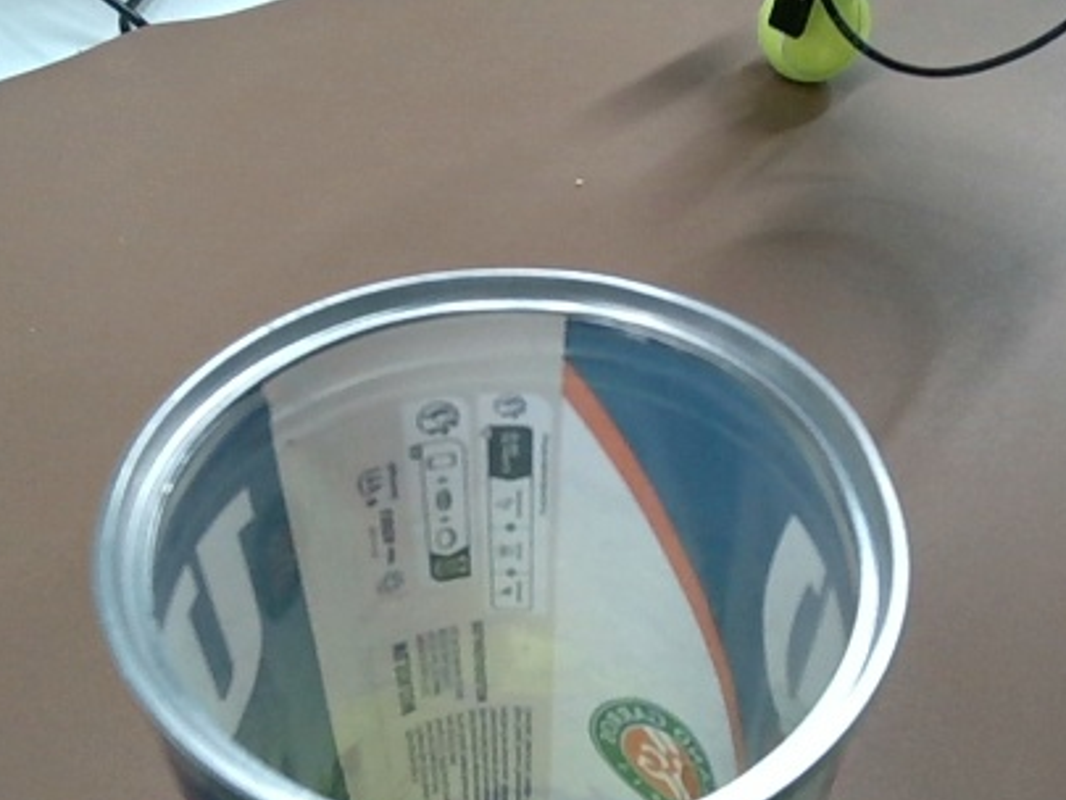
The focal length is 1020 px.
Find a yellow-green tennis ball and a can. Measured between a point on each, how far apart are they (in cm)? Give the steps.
Yellow-green tennis ball: at (817, 53), depth ≈ 60.7 cm
Can: at (501, 577), depth ≈ 15.1 cm
Offset in the image plane ≈ 30.6 cm
Depth offset = 60.7 - 15.1 = 45.6 cm
Total distance = sqrt(offset in the image plane^2 + depth offset^2) = sqrt(30.6^2 + 45.6^2) = 54.9 cm
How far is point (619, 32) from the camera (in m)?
0.660
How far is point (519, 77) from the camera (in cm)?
59.9
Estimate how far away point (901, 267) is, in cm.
50.7
